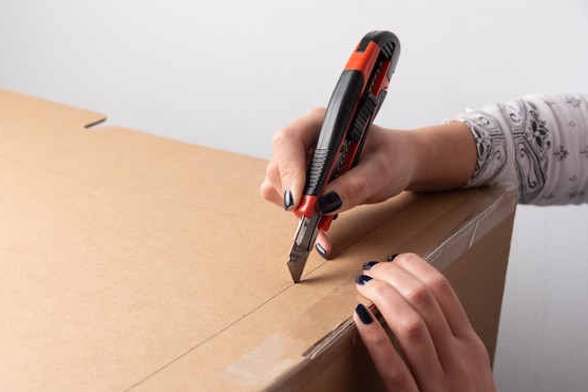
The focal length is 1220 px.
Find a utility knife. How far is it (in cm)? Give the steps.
Pixel: (342, 134)
Endpoints: (294, 280), (384, 31)
Size in the image = sqrt((384 - 294)**2 + (280 - 31)**2) = 265 px
Physical size ~ 17.5 cm
Distance from the camera = focal length * physical size / size in the image = 1220 * 17.5 / 265 = 80.6 cm
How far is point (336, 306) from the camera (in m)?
0.761
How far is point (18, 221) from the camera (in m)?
0.882
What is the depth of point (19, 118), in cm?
112.6
